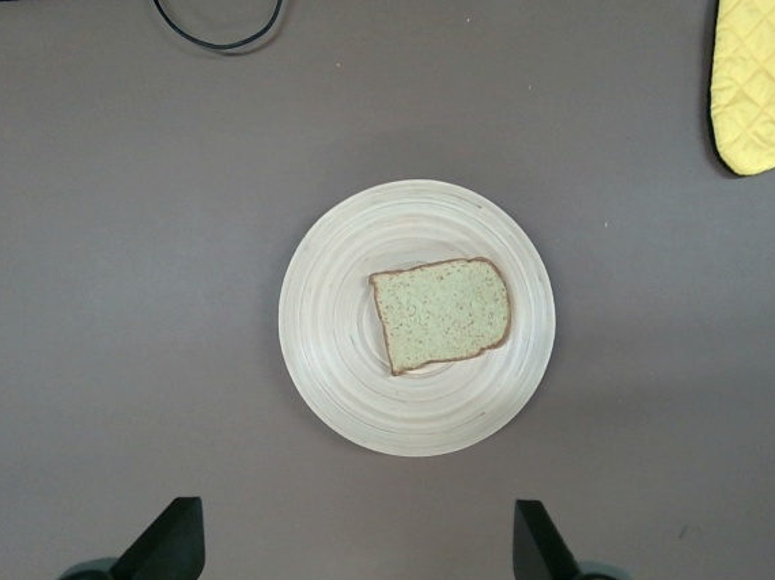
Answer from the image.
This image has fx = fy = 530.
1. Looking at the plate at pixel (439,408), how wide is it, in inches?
Roughly 12 inches
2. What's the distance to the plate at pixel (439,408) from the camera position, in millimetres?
Roughly 617 millimetres
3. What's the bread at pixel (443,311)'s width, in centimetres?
Roughly 14 centimetres
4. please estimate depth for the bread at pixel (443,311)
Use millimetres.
Roughly 592 millimetres
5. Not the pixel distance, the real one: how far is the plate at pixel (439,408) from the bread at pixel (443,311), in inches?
Roughly 5 inches
